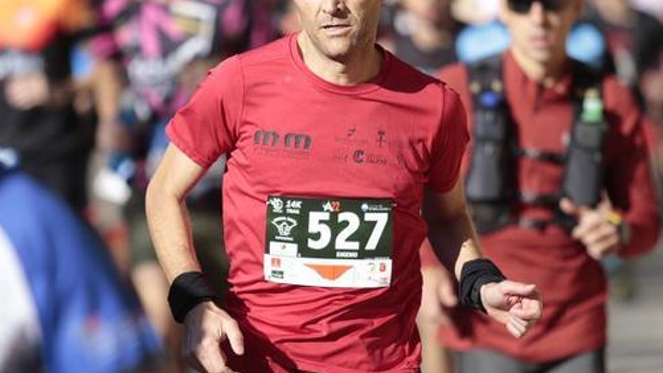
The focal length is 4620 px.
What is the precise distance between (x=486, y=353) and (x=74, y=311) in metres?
6.78

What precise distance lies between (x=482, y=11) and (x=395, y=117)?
12656mm

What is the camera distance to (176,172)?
34.7 feet

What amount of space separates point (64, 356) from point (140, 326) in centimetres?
15

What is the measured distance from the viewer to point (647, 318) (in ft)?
88.1

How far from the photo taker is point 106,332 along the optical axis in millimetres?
6454

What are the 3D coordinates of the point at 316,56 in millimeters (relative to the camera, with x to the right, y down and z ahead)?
(-33, -294, 10420)

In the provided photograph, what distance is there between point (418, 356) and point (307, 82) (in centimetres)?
70

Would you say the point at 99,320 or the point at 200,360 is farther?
the point at 200,360

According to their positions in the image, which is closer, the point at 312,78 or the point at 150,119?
the point at 312,78

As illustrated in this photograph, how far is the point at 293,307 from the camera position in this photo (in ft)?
34.2

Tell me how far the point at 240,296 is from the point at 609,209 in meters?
3.04

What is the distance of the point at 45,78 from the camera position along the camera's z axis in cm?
2034

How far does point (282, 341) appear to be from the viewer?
10.4 metres

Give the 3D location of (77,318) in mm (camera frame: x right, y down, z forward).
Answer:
(-354, 184, 6446)

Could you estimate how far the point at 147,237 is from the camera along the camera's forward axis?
18391 mm

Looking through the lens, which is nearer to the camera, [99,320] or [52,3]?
[99,320]

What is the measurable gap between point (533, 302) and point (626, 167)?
11.8ft

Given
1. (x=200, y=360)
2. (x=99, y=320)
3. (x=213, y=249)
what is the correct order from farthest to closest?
(x=213, y=249) → (x=200, y=360) → (x=99, y=320)

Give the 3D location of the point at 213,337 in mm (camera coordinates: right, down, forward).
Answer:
(-248, 319, 9721)

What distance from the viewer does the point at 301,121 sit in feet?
33.8

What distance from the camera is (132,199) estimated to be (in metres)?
18.8

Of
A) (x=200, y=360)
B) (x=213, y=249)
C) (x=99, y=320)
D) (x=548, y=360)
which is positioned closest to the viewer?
(x=99, y=320)
